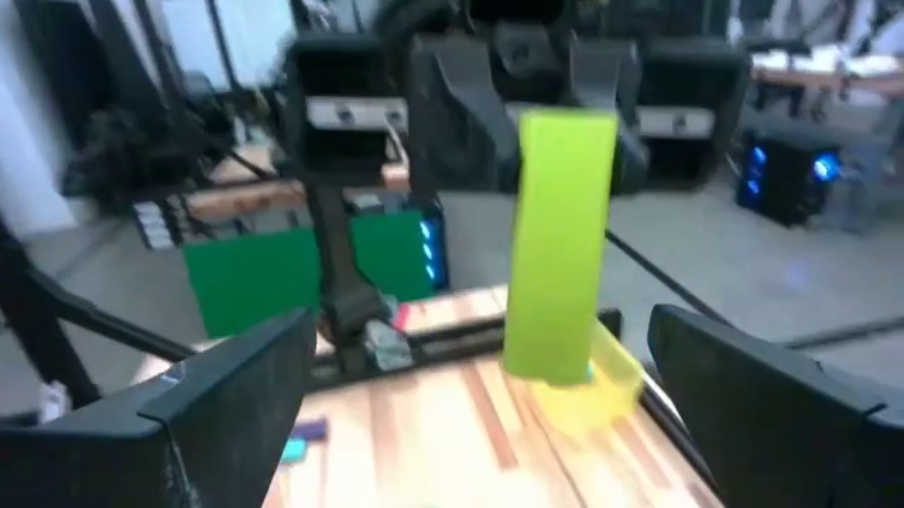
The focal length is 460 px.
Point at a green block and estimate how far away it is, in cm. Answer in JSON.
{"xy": [252, 273], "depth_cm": 158.7}
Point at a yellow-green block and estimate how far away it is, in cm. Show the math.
Location: (567, 134)
Edges: (549, 382), (569, 111)
Apparent size = sqrt((569 - 549)^2 + (382 - 111)^2) = 272 px
Physical size ≈ 7.4 cm
Depth = focal length * physical size / apparent size = 460 * 7.4 / 272 = 12.5 cm
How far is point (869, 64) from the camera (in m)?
2.650
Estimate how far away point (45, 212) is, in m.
3.804
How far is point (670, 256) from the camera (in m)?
2.687
